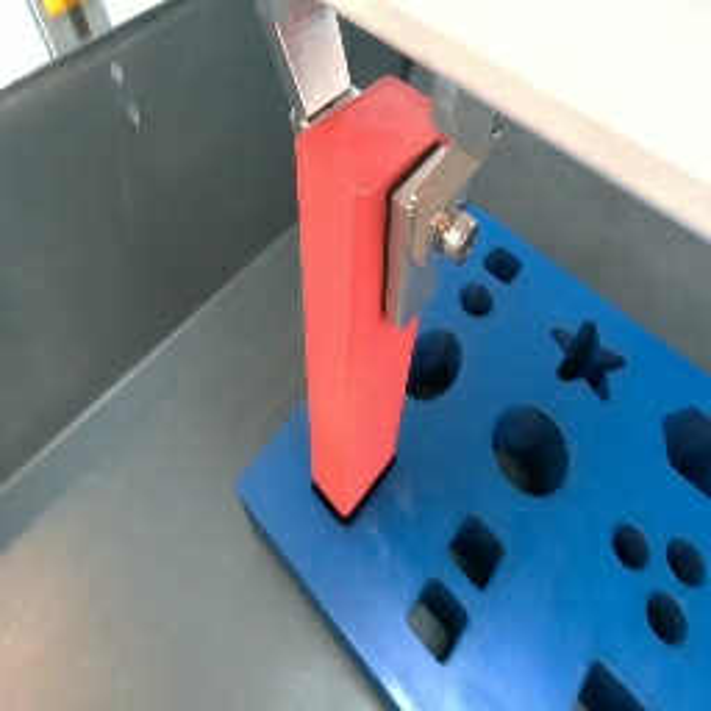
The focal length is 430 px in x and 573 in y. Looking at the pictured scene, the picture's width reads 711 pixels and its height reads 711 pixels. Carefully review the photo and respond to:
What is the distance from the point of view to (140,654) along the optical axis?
0.786ft

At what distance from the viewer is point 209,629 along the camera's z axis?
9.66 inches

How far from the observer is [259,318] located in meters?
0.341

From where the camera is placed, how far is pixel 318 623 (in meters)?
0.247

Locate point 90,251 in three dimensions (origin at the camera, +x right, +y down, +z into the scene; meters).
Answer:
(-0.164, -0.050, 0.274)

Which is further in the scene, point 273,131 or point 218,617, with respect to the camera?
point 273,131

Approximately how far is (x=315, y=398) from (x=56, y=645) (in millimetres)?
199

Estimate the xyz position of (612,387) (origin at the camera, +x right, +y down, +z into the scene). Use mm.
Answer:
(158, 14, 256)

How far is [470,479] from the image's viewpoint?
0.760 ft

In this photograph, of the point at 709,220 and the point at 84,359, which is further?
the point at 84,359

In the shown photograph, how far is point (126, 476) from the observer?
28.4 centimetres

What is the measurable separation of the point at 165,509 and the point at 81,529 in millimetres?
51

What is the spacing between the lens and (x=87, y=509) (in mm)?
275

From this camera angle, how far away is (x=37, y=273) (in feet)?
0.841

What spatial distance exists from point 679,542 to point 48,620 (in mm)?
345

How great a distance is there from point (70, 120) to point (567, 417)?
12.26 inches

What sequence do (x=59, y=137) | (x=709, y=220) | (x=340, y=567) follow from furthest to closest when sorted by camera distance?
(x=59, y=137) → (x=340, y=567) → (x=709, y=220)

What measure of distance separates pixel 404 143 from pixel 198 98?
22.9 centimetres

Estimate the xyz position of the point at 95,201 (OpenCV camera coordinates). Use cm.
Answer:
(-15.6, -7.2, 26.7)

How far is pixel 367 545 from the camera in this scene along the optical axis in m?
0.217

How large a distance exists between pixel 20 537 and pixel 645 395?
0.385 meters

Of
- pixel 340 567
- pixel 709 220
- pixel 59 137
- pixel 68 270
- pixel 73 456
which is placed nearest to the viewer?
pixel 709 220

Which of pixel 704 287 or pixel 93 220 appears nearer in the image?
pixel 93 220
